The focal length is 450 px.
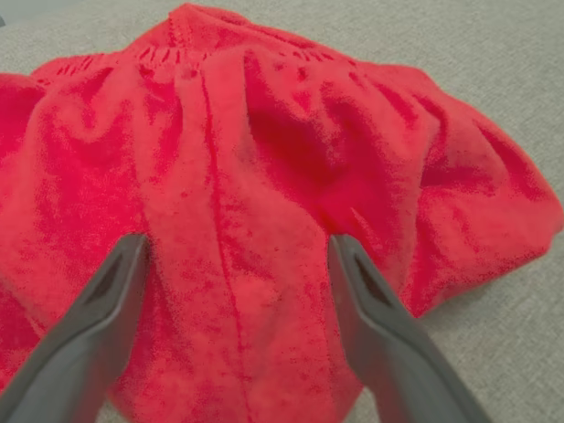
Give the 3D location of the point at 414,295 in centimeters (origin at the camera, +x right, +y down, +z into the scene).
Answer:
(4.0, 2.6, 14.1)

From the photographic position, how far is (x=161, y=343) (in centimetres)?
9.9

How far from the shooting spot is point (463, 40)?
0.961ft

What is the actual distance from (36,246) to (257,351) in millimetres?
60

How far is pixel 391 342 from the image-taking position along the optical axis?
7.9cm

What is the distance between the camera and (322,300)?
11.5 centimetres

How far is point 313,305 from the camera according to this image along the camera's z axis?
0.113 meters

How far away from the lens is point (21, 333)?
0.121 meters

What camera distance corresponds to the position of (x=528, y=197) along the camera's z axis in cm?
16.1

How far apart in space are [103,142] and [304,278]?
0.064m

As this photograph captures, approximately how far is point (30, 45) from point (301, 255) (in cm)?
24.9

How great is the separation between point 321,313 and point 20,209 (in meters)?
0.081

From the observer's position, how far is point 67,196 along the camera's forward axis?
0.362 ft

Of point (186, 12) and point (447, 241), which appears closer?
point (447, 241)

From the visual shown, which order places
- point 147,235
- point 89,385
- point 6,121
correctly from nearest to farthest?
point 89,385, point 147,235, point 6,121

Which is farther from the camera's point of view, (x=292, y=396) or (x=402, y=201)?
(x=402, y=201)

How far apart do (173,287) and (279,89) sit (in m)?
0.060

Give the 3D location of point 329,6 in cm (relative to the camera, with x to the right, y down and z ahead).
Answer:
(3.1, -13.7, 30.8)

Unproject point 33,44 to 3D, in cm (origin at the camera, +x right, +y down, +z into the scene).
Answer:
(-15.6, -10.6, 26.5)

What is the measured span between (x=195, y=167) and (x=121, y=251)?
0.087 feet

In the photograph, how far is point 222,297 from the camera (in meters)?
0.101

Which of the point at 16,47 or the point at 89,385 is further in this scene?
the point at 16,47

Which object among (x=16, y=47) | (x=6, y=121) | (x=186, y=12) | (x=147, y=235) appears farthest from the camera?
(x=16, y=47)
